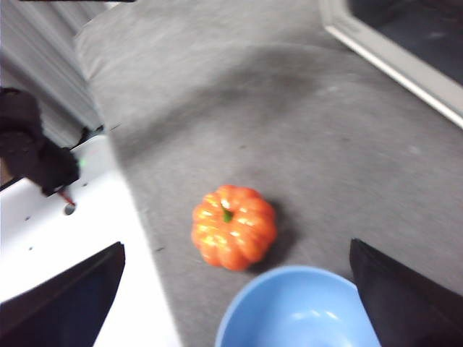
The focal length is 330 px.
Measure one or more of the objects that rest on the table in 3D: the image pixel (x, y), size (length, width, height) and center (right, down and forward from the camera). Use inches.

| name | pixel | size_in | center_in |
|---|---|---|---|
| orange pumpkin | [234, 228] | [3.1, 3.0, 2.1] | [0.2, 2.3, 12.8] |

